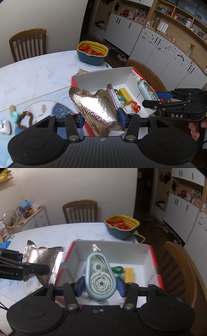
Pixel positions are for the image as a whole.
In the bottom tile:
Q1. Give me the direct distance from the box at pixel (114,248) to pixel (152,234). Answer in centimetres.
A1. The distance is about 193.5 cm.

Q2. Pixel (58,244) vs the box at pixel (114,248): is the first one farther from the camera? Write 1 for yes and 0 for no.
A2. 1

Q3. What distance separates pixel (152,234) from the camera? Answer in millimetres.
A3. Close to 1883 mm.

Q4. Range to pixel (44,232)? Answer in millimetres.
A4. Somewhere near 608 mm.

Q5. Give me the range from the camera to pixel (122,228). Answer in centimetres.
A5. It's roughly 47.6 cm from the lens.

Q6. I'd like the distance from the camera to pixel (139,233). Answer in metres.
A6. 1.890 m from the camera.

